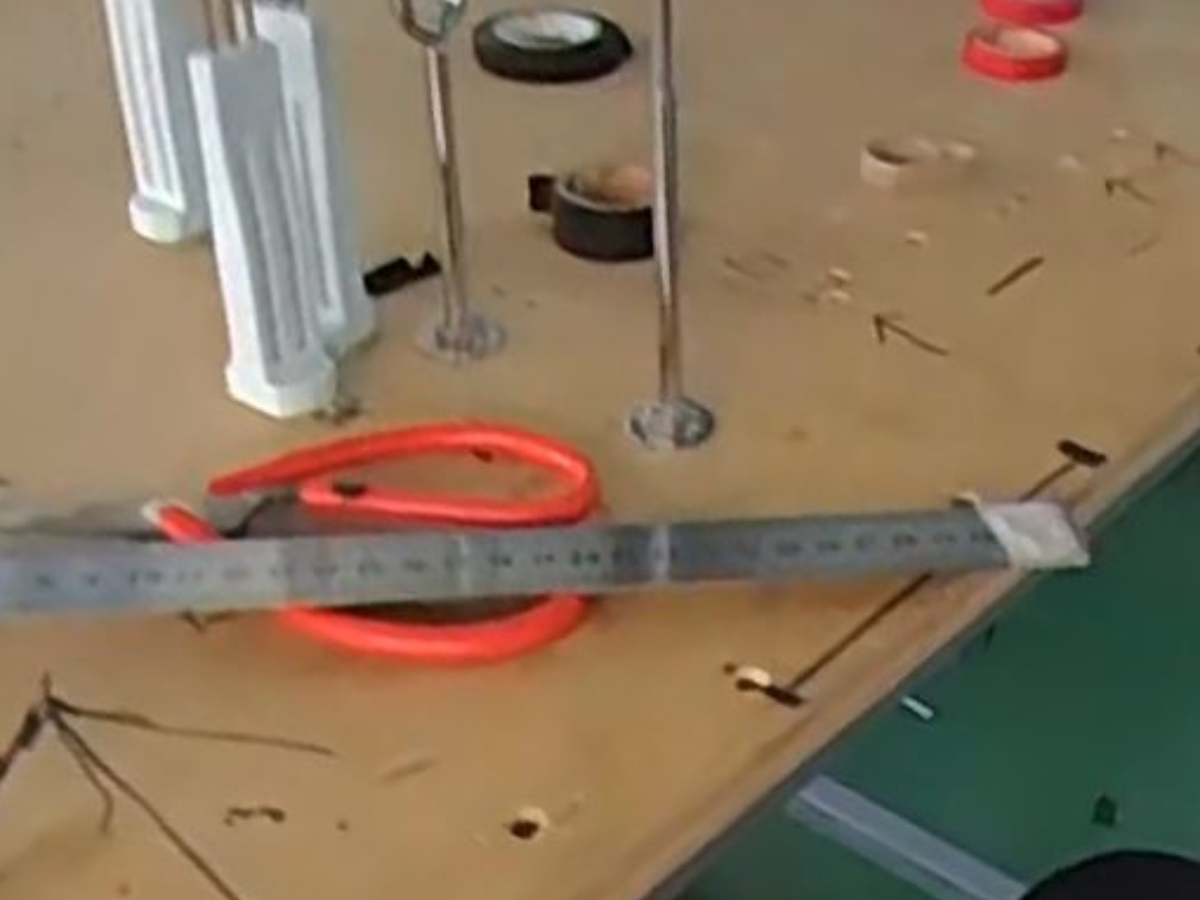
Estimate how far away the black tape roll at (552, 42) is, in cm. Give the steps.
Edges: (472, 46), (632, 46)
Real span ≈ 6.6 cm
Span in pixels = 632 - 472 = 160 px
Focal length ≈ 1700 px
Distance from the camera = focal length · real span / span in pixels = 1700 · 6.6 / 160 = 70.1 cm
